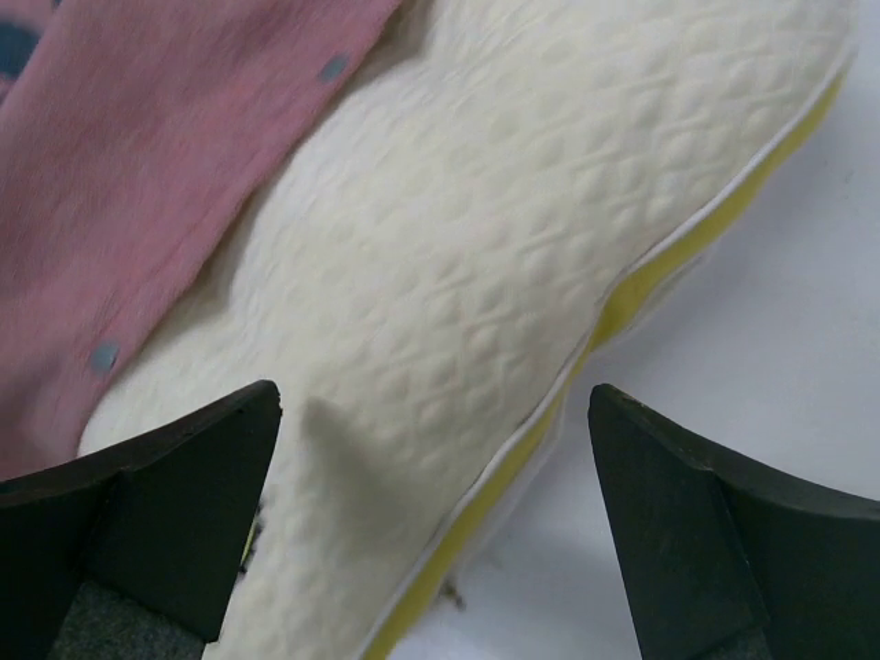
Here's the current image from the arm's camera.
Question: Tell me whether the pillow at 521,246 is left or right of the end effector.
Answer: right

Question: how far is the pillow in front of gripper along the direction its pointing
Answer: approx. 3 cm

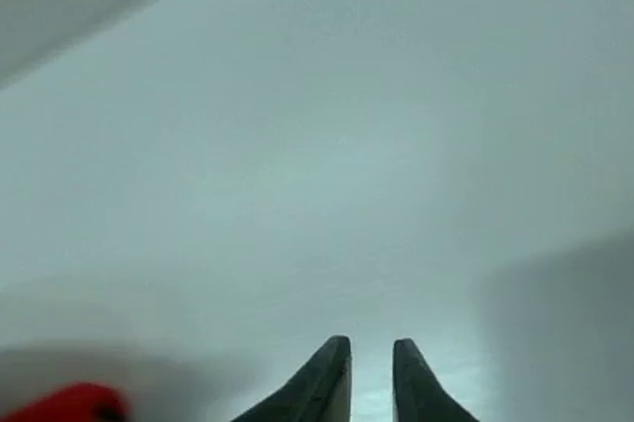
Question: Tell me whether the pillowcase at 61,414 is left or right of the end effector.
Answer: left

Question: how far is the pillowcase at 61,414 in front of gripper along the direction its pointing
Answer: approx. 4 cm

